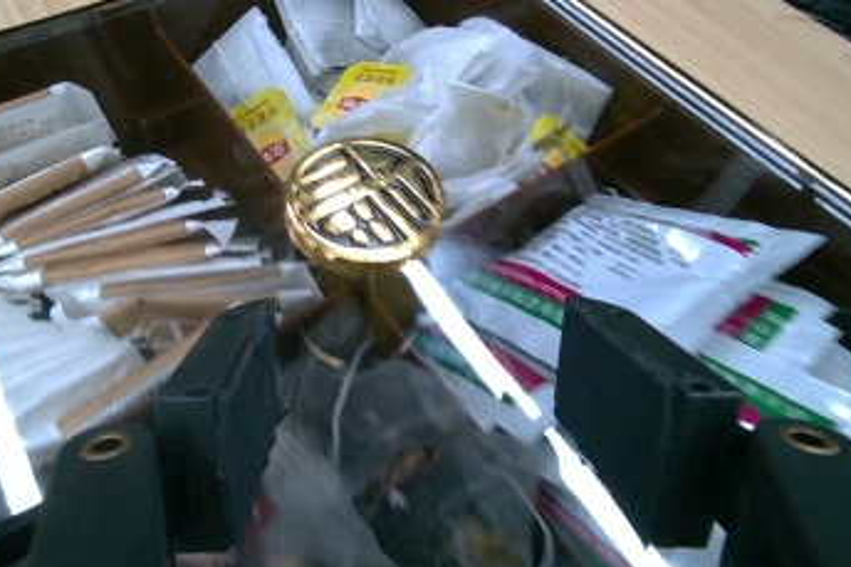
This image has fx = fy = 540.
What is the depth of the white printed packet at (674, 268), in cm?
14.1
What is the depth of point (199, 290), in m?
0.130
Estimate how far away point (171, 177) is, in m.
0.168
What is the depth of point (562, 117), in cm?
19.6
